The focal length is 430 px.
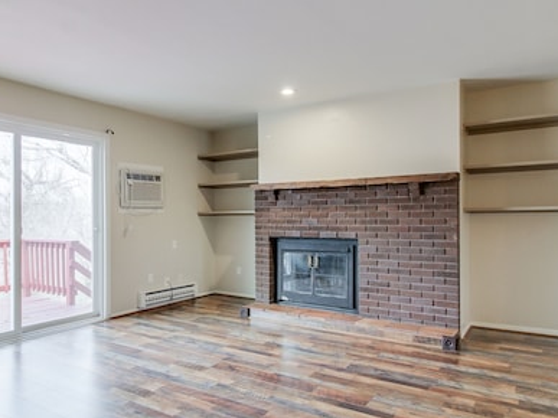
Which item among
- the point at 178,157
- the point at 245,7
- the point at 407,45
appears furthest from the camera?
the point at 178,157

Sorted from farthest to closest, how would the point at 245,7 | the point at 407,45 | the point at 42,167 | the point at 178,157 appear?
the point at 178,157 > the point at 42,167 > the point at 407,45 > the point at 245,7

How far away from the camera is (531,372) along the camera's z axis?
3.42m

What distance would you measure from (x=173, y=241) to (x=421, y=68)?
143 inches

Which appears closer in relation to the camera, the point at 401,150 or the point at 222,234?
the point at 401,150

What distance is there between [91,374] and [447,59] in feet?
12.5

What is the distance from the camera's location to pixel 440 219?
4291 mm

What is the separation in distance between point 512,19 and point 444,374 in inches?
99.3

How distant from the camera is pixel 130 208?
512 centimetres

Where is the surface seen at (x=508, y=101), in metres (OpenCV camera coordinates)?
(2.29, -1.08, 4.70)

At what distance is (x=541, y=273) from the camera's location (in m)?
4.59

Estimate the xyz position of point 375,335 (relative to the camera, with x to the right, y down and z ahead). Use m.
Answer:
(0.94, 1.26, 4.37)

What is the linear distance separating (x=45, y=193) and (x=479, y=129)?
4.52 m

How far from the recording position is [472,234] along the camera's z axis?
15.9 feet

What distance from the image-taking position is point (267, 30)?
310 centimetres

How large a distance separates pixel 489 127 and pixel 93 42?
12.5 ft

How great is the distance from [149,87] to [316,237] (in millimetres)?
2385

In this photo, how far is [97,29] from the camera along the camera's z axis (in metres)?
2.90

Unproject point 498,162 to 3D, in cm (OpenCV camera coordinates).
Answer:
(222, -47, 474)

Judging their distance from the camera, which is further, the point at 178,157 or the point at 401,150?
the point at 178,157

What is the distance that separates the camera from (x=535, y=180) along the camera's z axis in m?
4.60

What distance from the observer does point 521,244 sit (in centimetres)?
466
